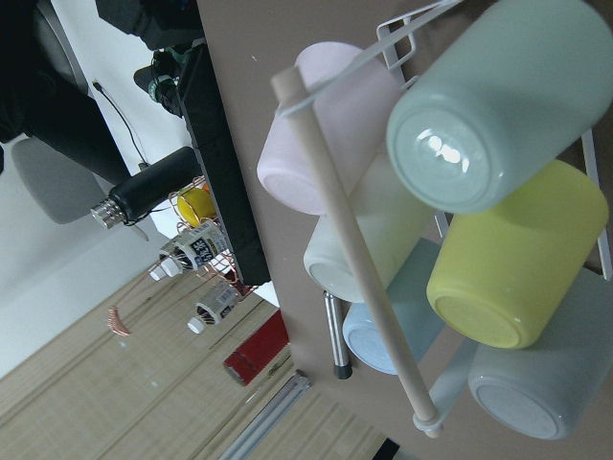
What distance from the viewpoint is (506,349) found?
240mm

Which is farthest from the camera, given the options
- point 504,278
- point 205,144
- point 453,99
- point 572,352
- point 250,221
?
point 250,221

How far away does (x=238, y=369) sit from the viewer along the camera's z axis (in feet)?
2.660

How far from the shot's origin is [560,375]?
22.6 centimetres

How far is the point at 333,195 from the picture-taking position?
218 millimetres

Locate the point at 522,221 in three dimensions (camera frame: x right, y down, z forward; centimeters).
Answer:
(10.3, -0.5, 21.3)

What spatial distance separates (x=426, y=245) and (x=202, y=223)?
1.728 ft

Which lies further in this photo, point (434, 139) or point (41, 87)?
point (41, 87)

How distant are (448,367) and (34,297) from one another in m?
2.493

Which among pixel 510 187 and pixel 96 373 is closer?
pixel 510 187

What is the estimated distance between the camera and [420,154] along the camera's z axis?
18.4 cm

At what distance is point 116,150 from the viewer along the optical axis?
1255mm

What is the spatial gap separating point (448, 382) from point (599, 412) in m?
0.241

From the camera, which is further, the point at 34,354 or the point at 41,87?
the point at 34,354

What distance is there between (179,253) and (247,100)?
0.336 meters

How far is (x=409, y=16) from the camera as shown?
0.316m

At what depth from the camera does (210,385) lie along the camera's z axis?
1506mm

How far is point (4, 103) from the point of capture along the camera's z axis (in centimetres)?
113.9

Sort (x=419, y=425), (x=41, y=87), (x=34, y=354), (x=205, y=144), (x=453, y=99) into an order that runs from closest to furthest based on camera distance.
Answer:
(x=453, y=99), (x=419, y=425), (x=205, y=144), (x=41, y=87), (x=34, y=354)

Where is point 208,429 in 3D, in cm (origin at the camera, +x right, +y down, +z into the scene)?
(-30.6, 61.2, 138.2)

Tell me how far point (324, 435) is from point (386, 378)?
66.8 cm

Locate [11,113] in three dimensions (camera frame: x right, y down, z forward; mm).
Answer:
(-778, -314, 1169)

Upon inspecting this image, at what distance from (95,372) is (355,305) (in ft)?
5.550
